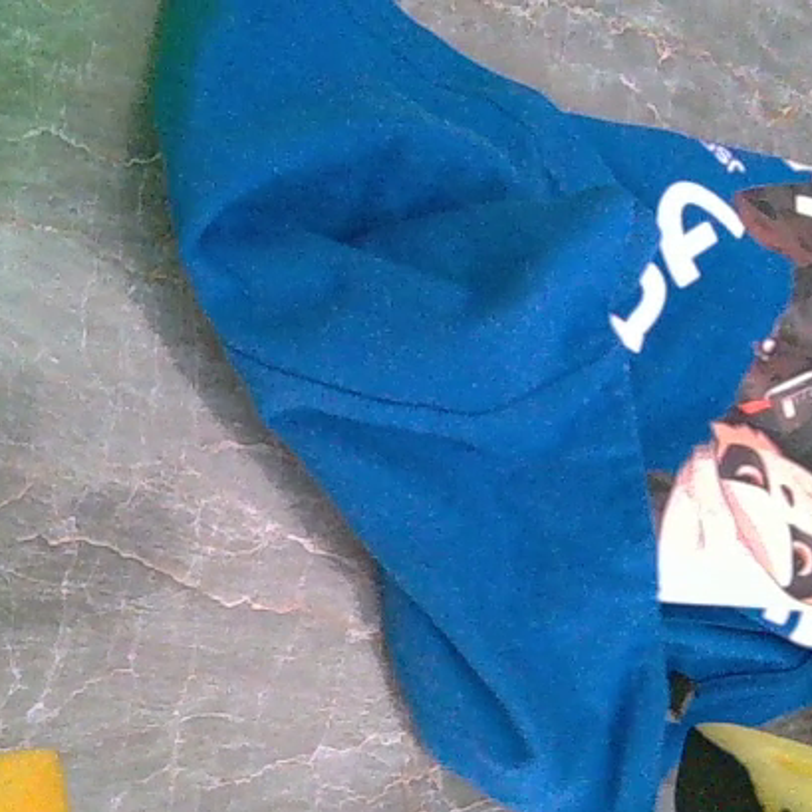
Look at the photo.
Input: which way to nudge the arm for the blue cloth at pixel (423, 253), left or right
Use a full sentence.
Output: To bring the tool in line with the blue cloth at pixel (423, 253), nudge it right.
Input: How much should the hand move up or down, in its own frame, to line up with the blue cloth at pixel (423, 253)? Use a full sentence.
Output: For the arm to point straight at the blue cloth at pixel (423, 253), its up/down shift in the tool frame is 1.5 inches up.
